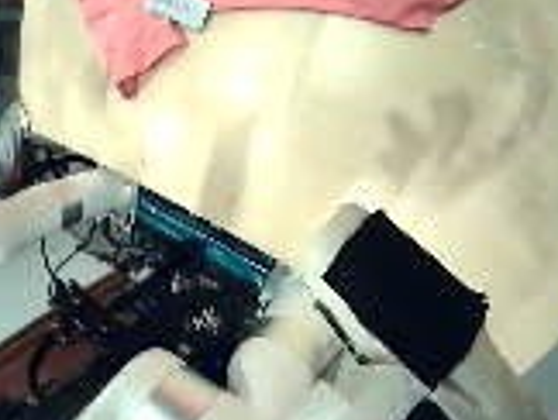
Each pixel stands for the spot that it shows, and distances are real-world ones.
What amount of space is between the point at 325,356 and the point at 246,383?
0.120m

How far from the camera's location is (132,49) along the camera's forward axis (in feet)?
1.012

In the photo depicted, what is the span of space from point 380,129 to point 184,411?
1.074ft

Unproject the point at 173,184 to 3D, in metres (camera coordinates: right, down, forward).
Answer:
(-0.163, -0.045, 0.391)

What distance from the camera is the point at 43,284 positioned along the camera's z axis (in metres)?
1.267

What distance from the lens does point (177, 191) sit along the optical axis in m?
0.392

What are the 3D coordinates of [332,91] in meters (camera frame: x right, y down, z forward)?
(0.062, -0.130, 0.284)

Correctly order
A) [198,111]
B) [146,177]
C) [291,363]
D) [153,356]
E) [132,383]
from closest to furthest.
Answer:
[132,383] → [153,356] → [291,363] → [198,111] → [146,177]

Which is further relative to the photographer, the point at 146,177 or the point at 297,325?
the point at 146,177

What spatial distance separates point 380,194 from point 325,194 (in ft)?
0.208

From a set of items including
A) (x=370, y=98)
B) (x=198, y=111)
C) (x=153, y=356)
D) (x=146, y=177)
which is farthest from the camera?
(x=146, y=177)

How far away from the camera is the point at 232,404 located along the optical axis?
17.5cm

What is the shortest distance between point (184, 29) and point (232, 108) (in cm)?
13.6

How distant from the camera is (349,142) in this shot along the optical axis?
29.5cm

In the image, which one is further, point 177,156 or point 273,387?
point 177,156

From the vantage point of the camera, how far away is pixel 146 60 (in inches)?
12.34

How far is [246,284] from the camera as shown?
46.0 centimetres

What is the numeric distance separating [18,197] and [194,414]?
1.376 ft

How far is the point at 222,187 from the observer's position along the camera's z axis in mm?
365

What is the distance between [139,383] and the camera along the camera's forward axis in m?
0.159

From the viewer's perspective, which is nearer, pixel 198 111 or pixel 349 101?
pixel 349 101

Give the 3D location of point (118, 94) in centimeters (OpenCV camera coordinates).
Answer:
(-25.4, -20.9, 37.3)
